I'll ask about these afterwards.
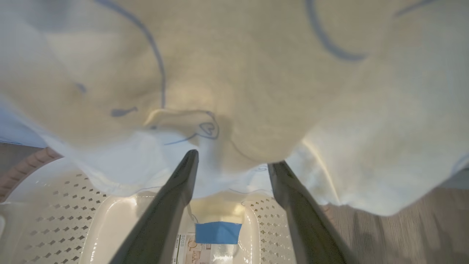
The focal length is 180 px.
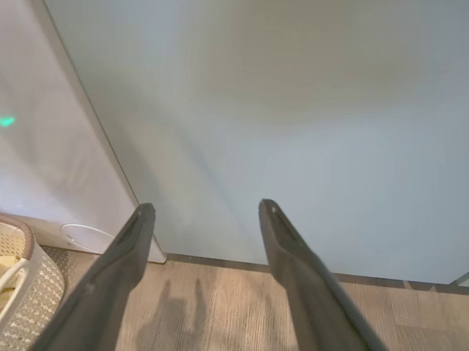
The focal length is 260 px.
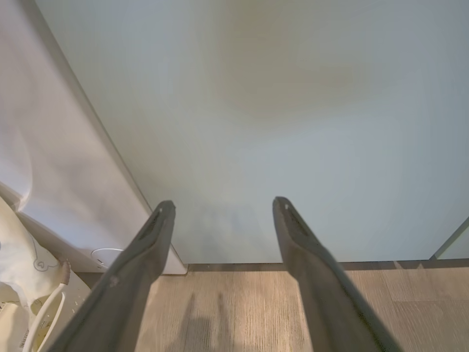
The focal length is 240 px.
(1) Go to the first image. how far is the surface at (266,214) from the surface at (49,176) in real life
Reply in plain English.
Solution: As the crow flies, the surface at (49,176) to the surface at (266,214) is 25 centimetres.
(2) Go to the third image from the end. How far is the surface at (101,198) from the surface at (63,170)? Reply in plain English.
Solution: The Euclidean distance from the surface at (101,198) to the surface at (63,170) measures 6 centimetres.
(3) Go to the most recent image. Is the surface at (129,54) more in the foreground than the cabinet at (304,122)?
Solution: Yes
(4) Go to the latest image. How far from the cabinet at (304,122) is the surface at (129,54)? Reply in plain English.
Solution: A straight line from the surface at (129,54) to the cabinet at (304,122) would be 15 centimetres long.
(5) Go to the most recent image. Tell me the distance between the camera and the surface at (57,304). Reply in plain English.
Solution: From where the picture was taken, the surface at (57,304) is about 35 centimetres away.
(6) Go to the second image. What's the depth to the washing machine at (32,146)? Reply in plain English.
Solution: Judging by eye, the washing machine at (32,146) is 24 centimetres from the camera.
